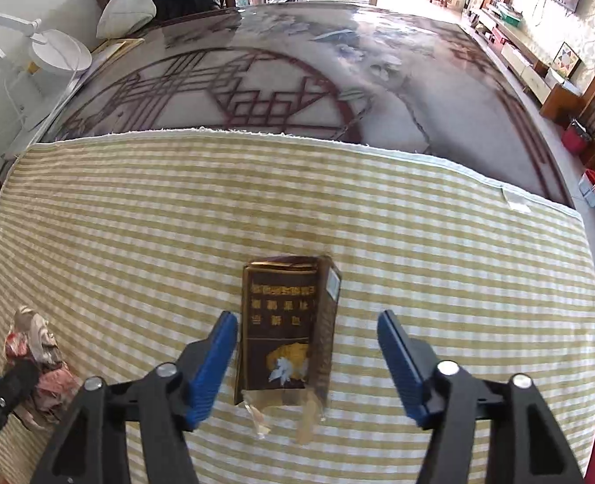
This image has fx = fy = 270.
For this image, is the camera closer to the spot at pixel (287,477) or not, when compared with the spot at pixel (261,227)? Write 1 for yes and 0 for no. 1
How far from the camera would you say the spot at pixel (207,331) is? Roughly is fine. Around 6 inches
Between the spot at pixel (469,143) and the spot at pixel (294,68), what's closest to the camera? The spot at pixel (469,143)
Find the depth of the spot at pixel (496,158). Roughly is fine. Around 7 inches
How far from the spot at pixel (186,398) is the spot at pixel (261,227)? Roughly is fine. Around 5 inches
